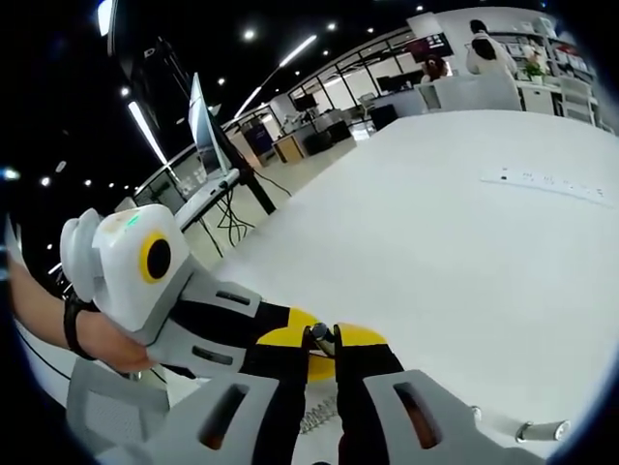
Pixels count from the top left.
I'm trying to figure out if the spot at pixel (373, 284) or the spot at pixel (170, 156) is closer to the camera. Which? Should be the spot at pixel (373, 284).
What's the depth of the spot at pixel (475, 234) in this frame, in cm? It's roughly 18.4 cm from the lens.
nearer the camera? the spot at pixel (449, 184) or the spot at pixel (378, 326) The spot at pixel (378, 326) sits closer.
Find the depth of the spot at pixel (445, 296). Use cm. Approximately 15.6 cm.
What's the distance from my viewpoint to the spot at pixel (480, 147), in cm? I'd estimate 31.1 cm.
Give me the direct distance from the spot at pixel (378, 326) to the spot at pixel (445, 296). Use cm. approx 6.8 cm
